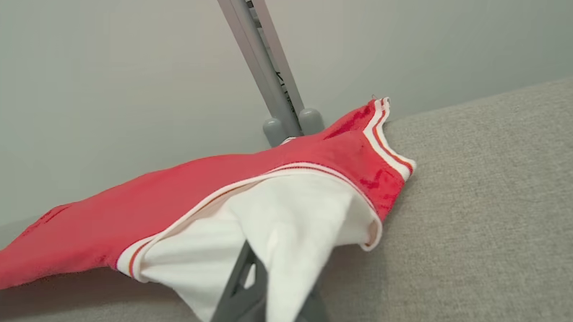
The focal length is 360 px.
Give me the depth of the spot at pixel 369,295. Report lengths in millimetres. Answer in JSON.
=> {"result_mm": 176}
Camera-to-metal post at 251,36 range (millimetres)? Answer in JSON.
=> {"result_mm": 581}
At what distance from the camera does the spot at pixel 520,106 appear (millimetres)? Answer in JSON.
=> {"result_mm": 270}
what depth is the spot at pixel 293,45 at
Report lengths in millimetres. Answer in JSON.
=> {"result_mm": 579}
